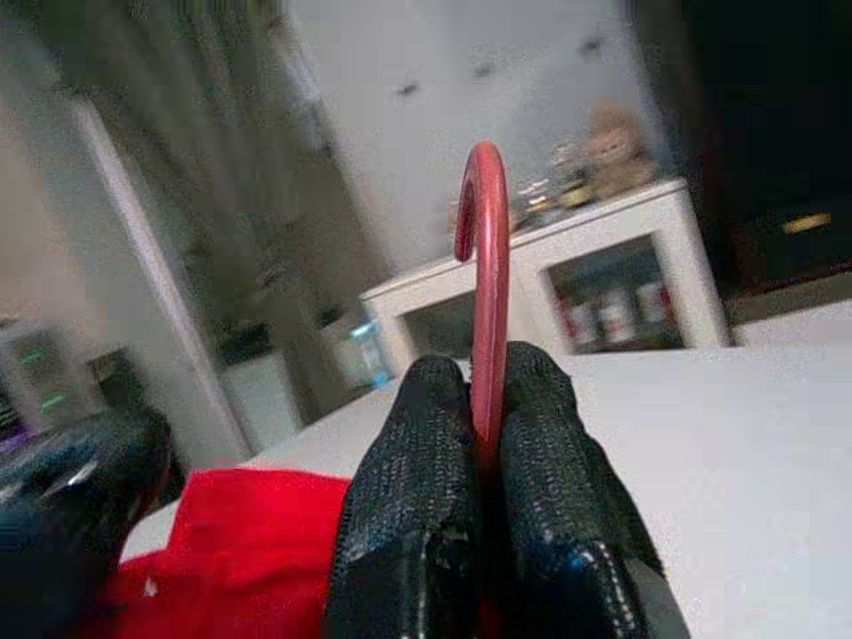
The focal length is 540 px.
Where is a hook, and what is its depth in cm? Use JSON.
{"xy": [486, 225], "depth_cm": 7.6}
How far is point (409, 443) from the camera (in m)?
0.065
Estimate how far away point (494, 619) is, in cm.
6.3
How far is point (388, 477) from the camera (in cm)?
6.2
